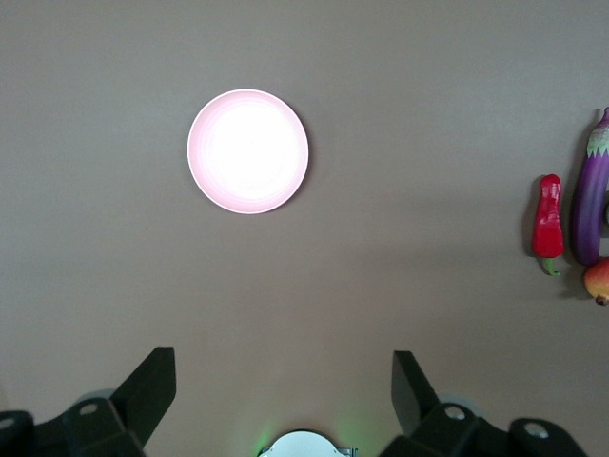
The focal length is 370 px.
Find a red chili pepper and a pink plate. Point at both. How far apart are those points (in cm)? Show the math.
Red chili pepper: pixel (548, 247), depth ≈ 59.4 cm
Pink plate: pixel (248, 147), depth ≈ 61.2 cm
Gap across the image ≈ 51.6 cm
Depth gap = 61.2 − 59.4 = 1.8 cm
Straight-line distance = √(gap across the image² + depth gap²) = √(51.6² + 1.8²) = 51.6 cm
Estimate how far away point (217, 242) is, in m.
0.656
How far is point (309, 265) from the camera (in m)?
0.656
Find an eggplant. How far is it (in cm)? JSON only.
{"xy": [588, 200], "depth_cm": 57.5}
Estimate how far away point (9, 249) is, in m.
0.680
